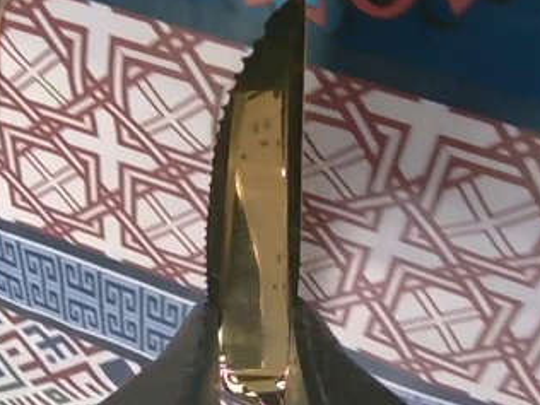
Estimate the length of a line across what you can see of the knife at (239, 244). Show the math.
Real size ≈ 1.8 cm
Opposite edges: (207, 243), (297, 246)
Apparent size = √((297 − 207)² + (246 − 243)²) = 90 px
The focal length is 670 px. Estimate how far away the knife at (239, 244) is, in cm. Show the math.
Distance from the camera = focal length × real size ÷ apparent size = 670 × 1.8 ÷ 90 = 13.4 cm
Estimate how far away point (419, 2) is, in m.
0.123
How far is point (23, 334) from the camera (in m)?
0.257
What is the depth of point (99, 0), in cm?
14.7
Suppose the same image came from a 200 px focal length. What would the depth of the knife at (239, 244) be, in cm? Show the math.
Distance from the camera = focal length × real size ÷ apparent size = 200 × 1.8 ÷ 90 = 4.0 cm
